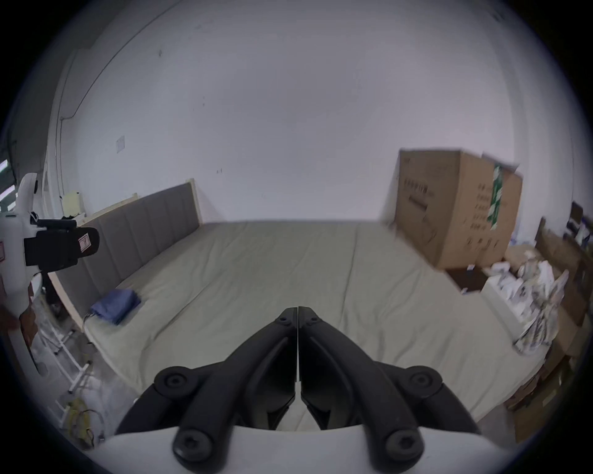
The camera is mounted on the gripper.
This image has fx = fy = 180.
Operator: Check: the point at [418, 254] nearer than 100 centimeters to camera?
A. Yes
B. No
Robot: A
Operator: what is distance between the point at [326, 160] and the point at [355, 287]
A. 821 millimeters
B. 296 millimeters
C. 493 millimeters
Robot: A
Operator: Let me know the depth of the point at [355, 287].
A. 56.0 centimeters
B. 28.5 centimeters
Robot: A
